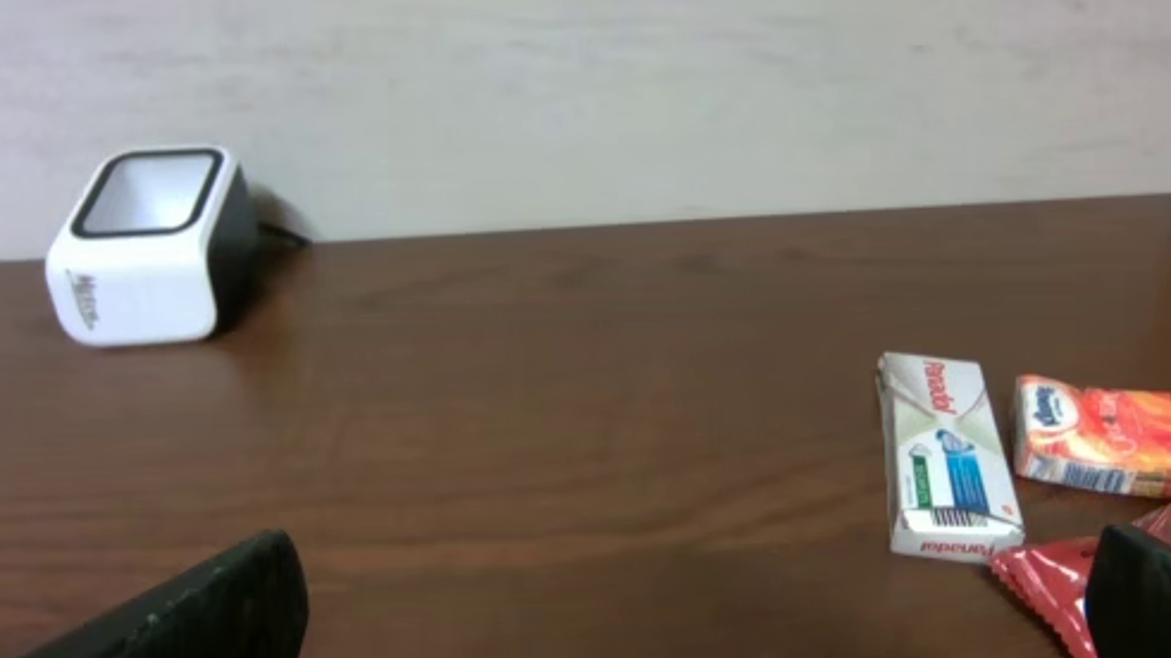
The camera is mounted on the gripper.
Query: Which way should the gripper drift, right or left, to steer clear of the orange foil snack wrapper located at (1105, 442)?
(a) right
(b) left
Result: (b) left
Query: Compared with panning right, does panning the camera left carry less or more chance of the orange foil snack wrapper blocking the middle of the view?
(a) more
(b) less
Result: (b) less
